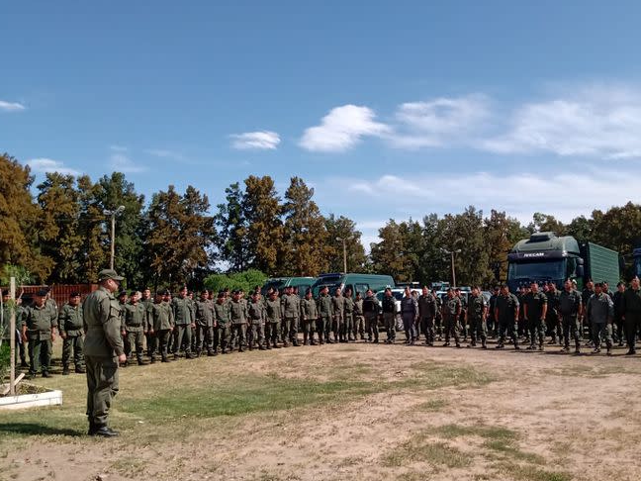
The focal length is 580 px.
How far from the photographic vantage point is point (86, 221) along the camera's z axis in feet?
164

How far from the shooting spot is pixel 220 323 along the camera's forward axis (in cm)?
1708

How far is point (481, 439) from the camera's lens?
259 inches

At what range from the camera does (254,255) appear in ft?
163

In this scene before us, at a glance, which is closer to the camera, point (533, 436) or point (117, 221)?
point (533, 436)

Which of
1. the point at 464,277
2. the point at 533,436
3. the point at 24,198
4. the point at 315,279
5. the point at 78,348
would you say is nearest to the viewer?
the point at 533,436

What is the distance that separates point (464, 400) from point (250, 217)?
42.7 meters

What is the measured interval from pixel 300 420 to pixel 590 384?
5.43m

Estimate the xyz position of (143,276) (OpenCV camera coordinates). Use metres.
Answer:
(-16.06, 3.31, 53.10)

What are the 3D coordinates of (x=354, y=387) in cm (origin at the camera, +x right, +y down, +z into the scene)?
(63, 269, 1050)

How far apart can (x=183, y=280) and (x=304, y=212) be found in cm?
1172

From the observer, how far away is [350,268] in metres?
58.5

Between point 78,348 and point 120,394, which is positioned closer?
point 120,394

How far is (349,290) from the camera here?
2133 cm

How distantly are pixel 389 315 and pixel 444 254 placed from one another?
38.4m

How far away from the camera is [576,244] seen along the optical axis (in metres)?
19.7

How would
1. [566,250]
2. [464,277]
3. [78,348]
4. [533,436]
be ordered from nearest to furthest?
1. [533,436]
2. [78,348]
3. [566,250]
4. [464,277]

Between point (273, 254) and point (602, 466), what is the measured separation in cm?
4294

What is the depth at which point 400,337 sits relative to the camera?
21841mm

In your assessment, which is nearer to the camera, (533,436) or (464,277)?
(533,436)

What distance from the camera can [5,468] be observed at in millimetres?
5875

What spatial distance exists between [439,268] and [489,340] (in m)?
38.3

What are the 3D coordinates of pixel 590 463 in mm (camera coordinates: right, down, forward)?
(2675, 2214, 5596)
